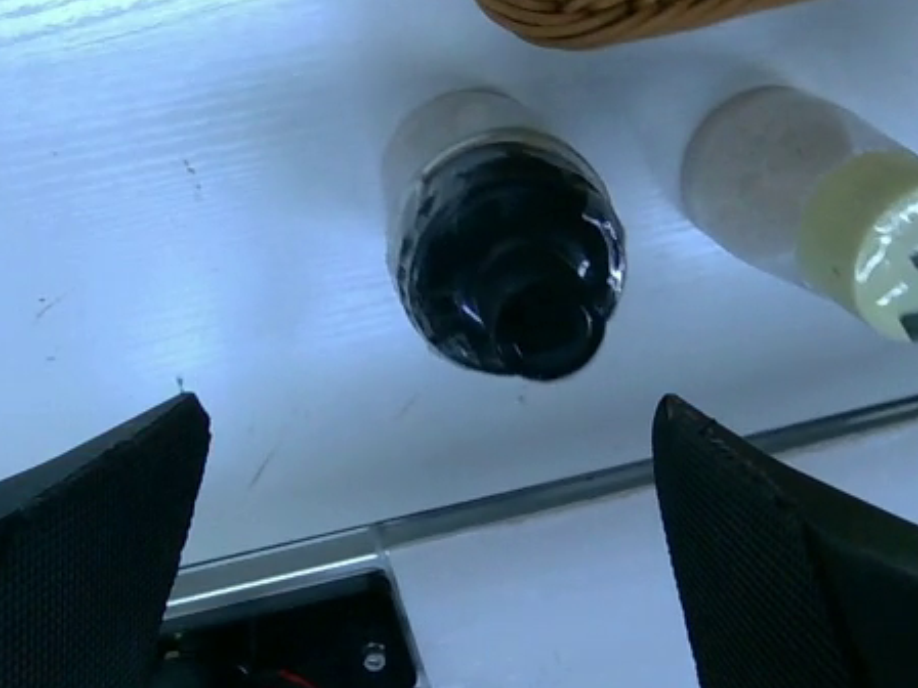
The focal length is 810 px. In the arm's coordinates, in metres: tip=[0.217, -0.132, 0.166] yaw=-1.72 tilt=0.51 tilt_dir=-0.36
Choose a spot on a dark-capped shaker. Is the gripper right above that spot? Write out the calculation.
Dark-capped shaker: at (505, 254)
Spot straight below the gripper: (409, 300)
Error right in the image: about 0.021 m
Error up in the image: about 0.016 m
Image right, in the arm's axes = (cos(yaw), sin(yaw)) = (cos(-1.72), sin(-1.72)) = (-0.149, -0.989)
Image up, in the arm's axes = (-sin(yaw), cos(yaw)) = (0.989, -0.149)
Move = error right * image right + error up * image up = 0.021 * (-0.149, -0.989) + 0.016 * (0.989, -0.149) = (0.013, -0.023) m
New position = tip + move = (0.217, -0.132) + (0.013, -0.023) = (0.230, -0.155) m
Length of the move = sqrt(0.013^2 + (-0.023)^2) = 0.026 m
Lined up (within 0.02 m)? 0.026 >= 0.02, so no
